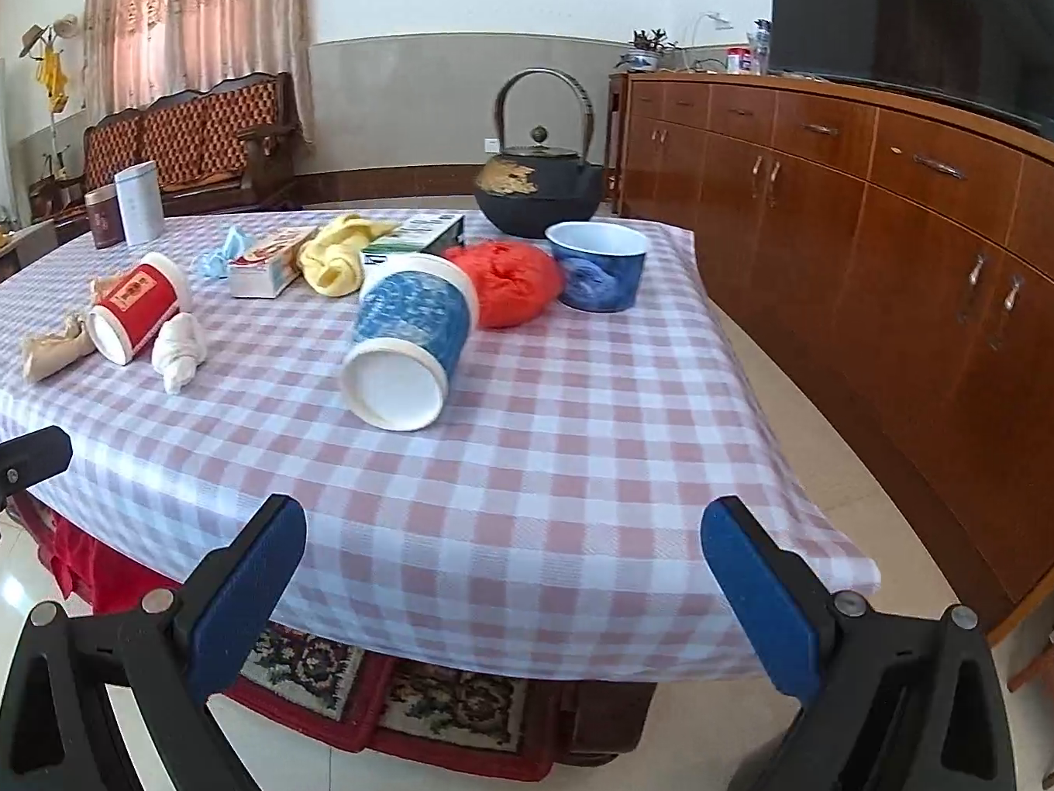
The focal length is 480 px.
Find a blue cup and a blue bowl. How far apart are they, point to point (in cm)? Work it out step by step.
Blue cup: at (417, 318), depth ≈ 22.9 cm
Blue bowl: at (597, 258), depth ≈ 32.9 cm
Difference across the image ≈ 12.1 cm
Depth difference = 32.9 - 22.9 = 10.0 cm
Total distance = sqrt(difference across the image^2 + depth difference^2) = sqrt(12.1^2 + 10.0^2) = 15.7 cm
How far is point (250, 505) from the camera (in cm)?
19.5
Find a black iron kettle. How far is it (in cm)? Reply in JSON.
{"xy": [533, 188], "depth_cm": 46.2}
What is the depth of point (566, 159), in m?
0.474
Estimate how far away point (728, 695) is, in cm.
45.8
